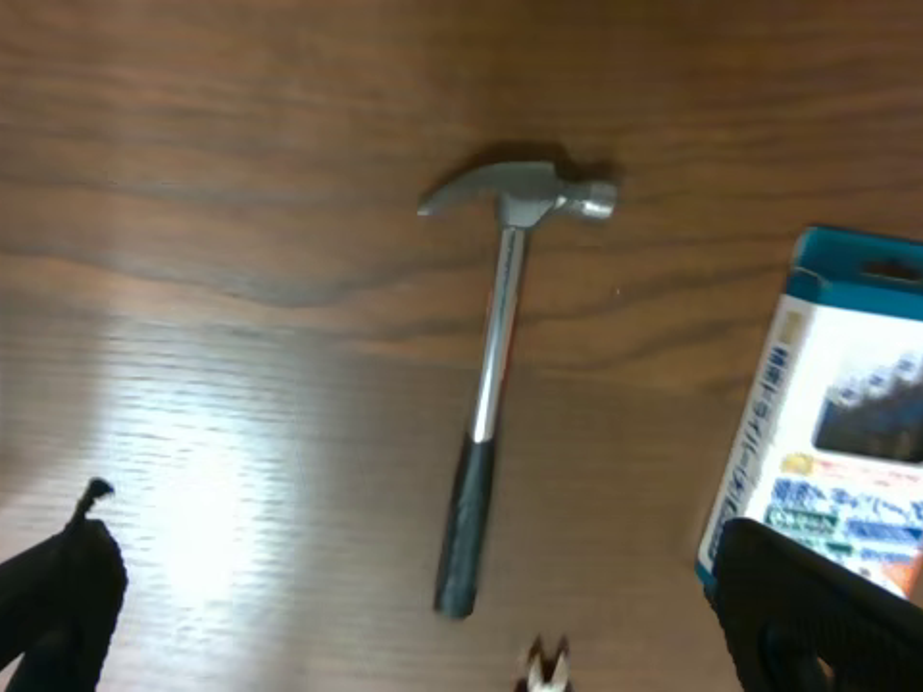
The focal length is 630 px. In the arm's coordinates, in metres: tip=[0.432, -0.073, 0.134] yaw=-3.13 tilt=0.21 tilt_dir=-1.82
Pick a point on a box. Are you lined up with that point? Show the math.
Box: at (889, 346)
Going straight down, the gripper lands at: (392, 348)
Offset right in the image ≈ 0.174 m
Offset up in the image ≈ 0.006 m
Image right, in the arm's axes = (cos(yaw), sin(yaw)) = (cos(-3.13), sin(-3.13)) = (-1.000, -0.012)
Image up, in the arm's axes = (-sin(yaw), cos(yaw)) = (0.012, -1.000)
Move = offset right × image right + offset up × image up = 0.174 × (-1.000, -0.012) + 0.006 × (0.012, -1.000) = (-0.174, -0.008) m
Goal = tip + move = (0.432, -0.073) + (-0.174, -0.008) = (0.258, -0.081) m
Length of the move = √((-0.174)² + (-0.008)²) = 0.174 m
Lined up (within 0.02 m)? 0.174 ≥ 0.02, so no
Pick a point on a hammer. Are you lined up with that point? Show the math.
Hammer: at (535, 193)
Going straight down, the gripper lands at: (392, 348)
Offset right in the image ≈ 0.047 m
Offset up in the image ≈ 0.057 m
Image right, in the arm's axes = (cos(yaw), sin(yaw)) = (cos(-3.13), sin(-3.13)) = (-1.000, -0.012)
Image up, in the arm's axes = (-sin(yaw), cos(yaw)) = (0.012, -1.000)
Move = offset right × image right + offset up × image up = 0.047 × (-1.000, -0.012) + 0.057 × (0.012, -1.000) = (-0.046, -0.058) m
Goal = tip + move = (0.432, -0.073) + (-0.046, -0.058) = (0.386, -0.131) m
Length of the move = √((-0.046)² + (-0.058)²) = 0.074 m
Lined up (within 0.02 m)? 0.074 ≥ 0.02, so no
